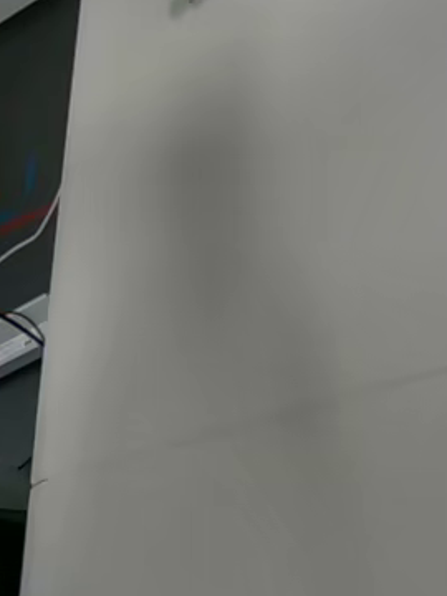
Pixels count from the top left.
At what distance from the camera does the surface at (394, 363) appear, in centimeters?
Around 33.0 cm.
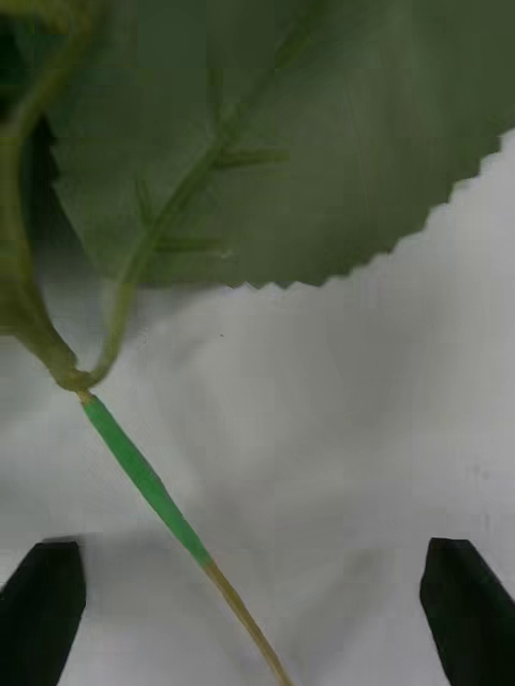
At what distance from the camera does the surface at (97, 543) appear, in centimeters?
Around 10.2 cm.
